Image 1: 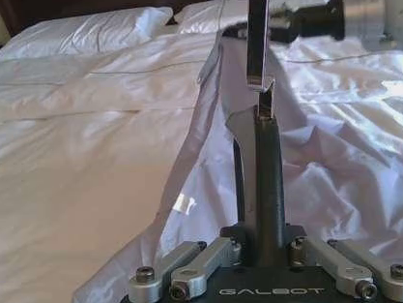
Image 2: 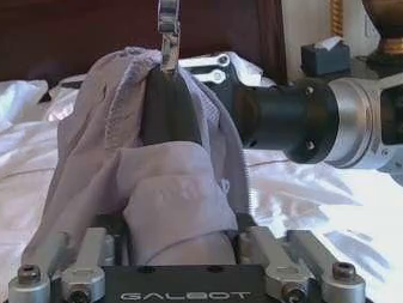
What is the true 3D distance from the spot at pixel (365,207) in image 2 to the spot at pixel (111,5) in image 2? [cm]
126.4
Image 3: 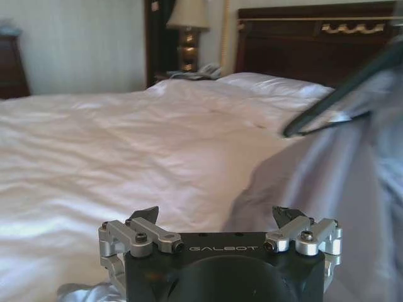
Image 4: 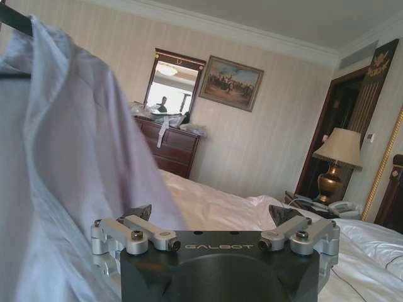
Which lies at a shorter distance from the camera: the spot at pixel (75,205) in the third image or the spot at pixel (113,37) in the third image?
spot at pixel (75,205) in the third image
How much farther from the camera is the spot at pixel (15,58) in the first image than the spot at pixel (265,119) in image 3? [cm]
73.1
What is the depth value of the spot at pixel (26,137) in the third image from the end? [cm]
122.9
